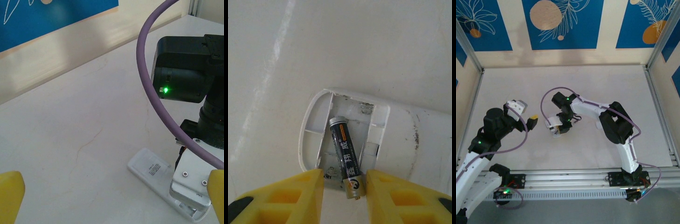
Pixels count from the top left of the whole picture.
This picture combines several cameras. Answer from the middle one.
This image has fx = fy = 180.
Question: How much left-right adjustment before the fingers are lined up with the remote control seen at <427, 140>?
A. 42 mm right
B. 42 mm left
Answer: A.

